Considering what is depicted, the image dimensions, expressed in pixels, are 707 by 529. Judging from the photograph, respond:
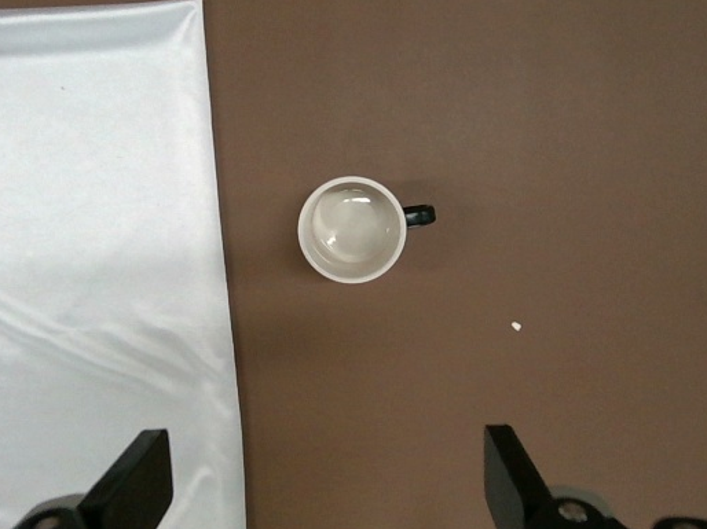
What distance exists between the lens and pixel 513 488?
0.120m

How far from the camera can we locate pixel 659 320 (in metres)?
0.561

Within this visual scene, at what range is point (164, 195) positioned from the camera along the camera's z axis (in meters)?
0.547

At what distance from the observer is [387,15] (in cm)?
51.8

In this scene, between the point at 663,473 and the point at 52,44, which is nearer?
the point at 52,44

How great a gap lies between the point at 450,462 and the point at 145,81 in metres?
0.514

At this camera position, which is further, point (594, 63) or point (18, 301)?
point (18, 301)

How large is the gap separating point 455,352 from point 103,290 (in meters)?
0.377

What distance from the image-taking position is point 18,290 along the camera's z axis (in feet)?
1.849

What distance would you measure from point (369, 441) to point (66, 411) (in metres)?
0.328

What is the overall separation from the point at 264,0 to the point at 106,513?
0.512m

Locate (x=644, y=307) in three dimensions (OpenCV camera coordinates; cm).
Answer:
(30.9, 4.5, 55.9)

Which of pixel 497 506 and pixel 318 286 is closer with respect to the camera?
pixel 497 506

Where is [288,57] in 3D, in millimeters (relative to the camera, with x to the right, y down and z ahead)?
(-66, -209, 526)

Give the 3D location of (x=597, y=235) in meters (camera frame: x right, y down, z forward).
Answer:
(0.255, -0.030, 0.548)

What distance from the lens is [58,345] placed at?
0.572 metres

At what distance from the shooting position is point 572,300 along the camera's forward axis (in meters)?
0.559

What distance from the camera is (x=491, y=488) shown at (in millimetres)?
139

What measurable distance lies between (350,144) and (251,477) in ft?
1.234

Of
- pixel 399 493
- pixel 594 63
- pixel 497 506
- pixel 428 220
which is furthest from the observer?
pixel 399 493

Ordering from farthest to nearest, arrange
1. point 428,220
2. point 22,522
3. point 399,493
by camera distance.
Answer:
point 399,493
point 428,220
point 22,522

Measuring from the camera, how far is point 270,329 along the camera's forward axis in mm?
569

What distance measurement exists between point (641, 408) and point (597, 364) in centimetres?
7.1
